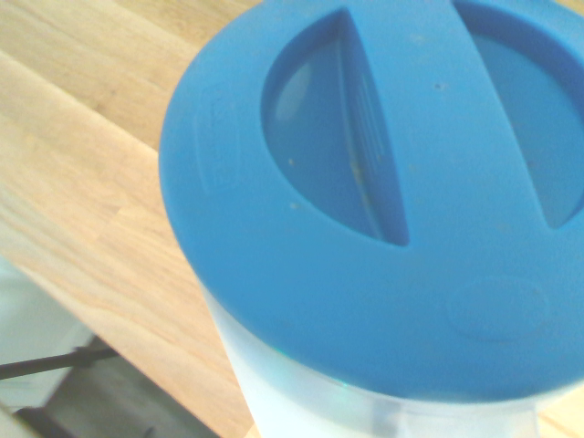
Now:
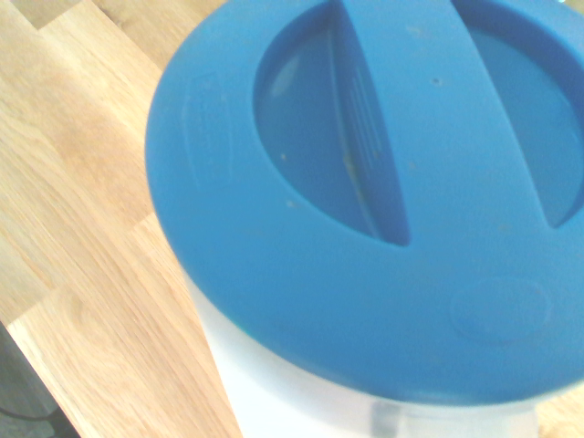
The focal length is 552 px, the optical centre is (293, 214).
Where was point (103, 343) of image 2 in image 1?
out of view
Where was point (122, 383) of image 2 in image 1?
out of view
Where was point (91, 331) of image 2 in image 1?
out of view
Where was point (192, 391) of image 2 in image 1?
out of view
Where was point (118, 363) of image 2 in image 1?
out of view
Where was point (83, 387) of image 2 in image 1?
out of view
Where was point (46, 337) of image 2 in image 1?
out of view
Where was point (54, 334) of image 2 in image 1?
out of view
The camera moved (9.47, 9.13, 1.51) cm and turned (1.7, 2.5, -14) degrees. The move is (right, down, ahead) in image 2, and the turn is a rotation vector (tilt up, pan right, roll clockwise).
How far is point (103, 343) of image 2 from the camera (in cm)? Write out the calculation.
Match in image 1: out of view, so can't triangulate
Depth ~ 36.5 cm
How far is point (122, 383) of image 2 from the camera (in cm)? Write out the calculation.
Match in image 1: out of view, so can't triangulate
Depth ~ 35.6 cm
